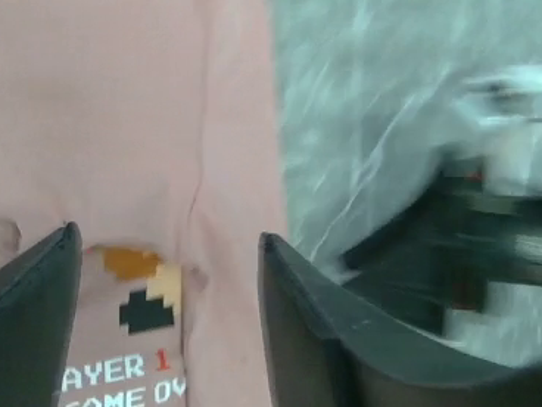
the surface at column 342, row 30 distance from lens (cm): 50
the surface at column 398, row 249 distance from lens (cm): 39
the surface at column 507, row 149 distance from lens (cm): 37
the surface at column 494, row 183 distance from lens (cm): 37
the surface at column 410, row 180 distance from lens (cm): 55
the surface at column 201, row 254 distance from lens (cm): 40
